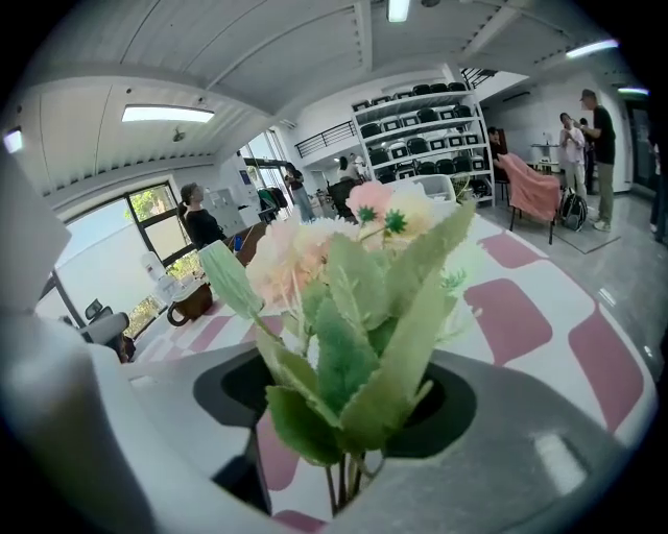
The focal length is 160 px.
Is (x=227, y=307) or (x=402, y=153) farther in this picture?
(x=402, y=153)

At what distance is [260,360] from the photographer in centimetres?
7.0

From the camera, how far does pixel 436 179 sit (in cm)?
27.3

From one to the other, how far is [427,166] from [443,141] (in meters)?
0.47

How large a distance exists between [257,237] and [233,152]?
12.952ft

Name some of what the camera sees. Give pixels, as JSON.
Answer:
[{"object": "flowers", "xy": [344, 304]}]

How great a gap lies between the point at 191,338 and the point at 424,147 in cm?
296.2

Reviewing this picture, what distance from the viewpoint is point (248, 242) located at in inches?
16.01

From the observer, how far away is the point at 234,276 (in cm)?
20.1

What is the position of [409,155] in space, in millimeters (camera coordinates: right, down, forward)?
(1183, -1605, 1937)

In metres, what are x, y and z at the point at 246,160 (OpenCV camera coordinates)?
(-2.699, -3.352, 4.220)

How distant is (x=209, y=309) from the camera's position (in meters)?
0.31

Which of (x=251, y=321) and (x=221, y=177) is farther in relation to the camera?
(x=221, y=177)

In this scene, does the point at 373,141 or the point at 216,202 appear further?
the point at 216,202

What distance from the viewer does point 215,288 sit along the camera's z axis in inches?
7.77

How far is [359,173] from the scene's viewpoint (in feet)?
10.54

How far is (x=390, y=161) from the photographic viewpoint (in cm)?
202.8

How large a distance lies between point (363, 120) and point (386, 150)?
2.113 ft
